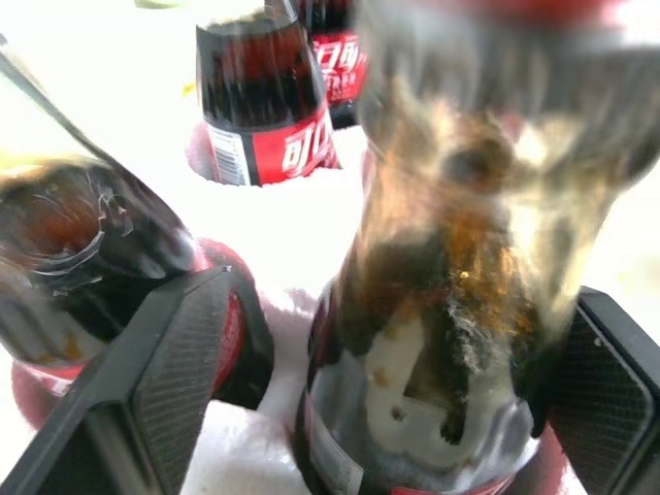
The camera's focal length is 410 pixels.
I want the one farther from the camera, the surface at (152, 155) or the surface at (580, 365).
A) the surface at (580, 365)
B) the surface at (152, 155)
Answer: B
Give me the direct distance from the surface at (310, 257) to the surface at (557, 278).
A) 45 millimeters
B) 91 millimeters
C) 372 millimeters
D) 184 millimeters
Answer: B
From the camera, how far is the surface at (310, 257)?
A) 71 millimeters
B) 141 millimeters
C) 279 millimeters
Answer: B
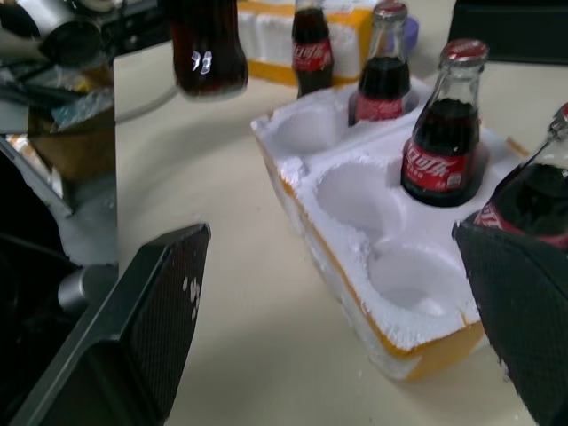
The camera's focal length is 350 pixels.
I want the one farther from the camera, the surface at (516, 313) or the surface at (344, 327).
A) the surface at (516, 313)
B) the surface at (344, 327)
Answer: B
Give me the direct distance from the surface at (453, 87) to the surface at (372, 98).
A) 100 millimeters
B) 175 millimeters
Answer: A
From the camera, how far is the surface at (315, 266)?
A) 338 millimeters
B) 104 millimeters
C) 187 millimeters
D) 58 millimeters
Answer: A
